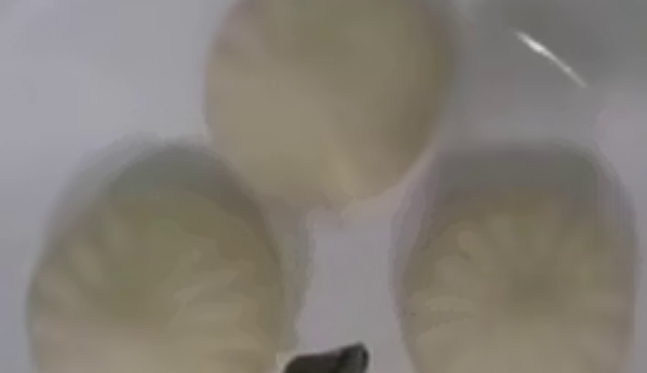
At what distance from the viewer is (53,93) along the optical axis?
0.292m

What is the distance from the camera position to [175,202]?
0.289 meters

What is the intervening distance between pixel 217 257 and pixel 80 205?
0.162 ft

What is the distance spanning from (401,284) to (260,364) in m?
0.054

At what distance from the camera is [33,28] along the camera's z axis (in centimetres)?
29.1

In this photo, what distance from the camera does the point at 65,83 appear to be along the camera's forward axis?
292 millimetres

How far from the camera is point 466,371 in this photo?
0.276m

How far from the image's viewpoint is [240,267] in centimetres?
28.4

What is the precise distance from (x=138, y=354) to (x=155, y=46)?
0.338ft

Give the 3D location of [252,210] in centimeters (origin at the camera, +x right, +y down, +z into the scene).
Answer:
(-2.3, 0.8, 28.8)

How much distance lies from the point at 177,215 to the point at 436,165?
0.089 m

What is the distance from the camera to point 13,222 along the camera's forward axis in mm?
295

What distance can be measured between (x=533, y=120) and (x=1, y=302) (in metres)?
0.189

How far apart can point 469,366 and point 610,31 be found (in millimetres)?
126

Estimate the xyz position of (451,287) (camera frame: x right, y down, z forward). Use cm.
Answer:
(4.4, 3.4, 27.4)

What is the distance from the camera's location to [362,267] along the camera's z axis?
0.932ft

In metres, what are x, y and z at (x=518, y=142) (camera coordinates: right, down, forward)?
(0.068, -0.015, 0.277)

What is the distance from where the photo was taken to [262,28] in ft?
0.937
